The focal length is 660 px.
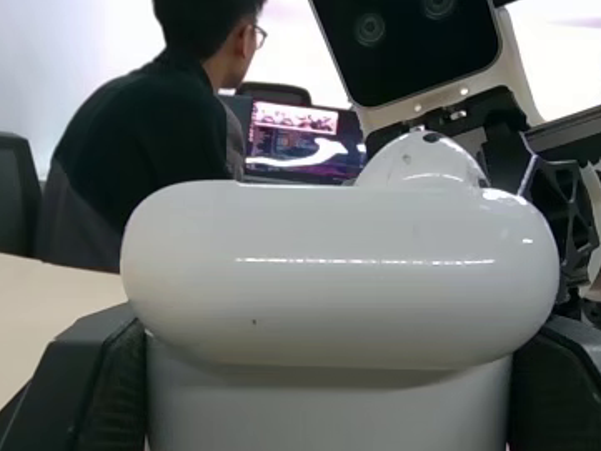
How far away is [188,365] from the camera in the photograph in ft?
0.270

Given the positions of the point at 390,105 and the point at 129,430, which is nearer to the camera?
the point at 129,430

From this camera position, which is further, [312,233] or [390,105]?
[390,105]

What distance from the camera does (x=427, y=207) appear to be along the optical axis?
0.262 feet

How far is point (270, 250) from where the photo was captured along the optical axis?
0.075m

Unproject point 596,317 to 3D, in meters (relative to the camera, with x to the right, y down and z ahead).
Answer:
(0.119, 0.037, 0.266)

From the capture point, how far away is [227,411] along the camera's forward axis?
0.083 metres

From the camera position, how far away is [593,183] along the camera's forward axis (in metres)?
0.186

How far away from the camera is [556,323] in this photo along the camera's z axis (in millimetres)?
83

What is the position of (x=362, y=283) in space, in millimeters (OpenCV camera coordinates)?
(7, 7, 74)

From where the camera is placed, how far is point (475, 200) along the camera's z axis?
8.1 cm

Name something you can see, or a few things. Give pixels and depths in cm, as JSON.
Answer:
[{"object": "white case", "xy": [330, 355], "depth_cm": 7.7}]

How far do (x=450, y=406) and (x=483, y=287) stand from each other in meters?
0.018

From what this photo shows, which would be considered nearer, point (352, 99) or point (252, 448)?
point (252, 448)

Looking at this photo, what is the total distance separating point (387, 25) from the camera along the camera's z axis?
17.3 centimetres

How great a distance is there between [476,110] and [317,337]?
0.382 feet

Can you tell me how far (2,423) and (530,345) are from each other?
6.3 centimetres

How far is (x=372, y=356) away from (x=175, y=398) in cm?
2.6
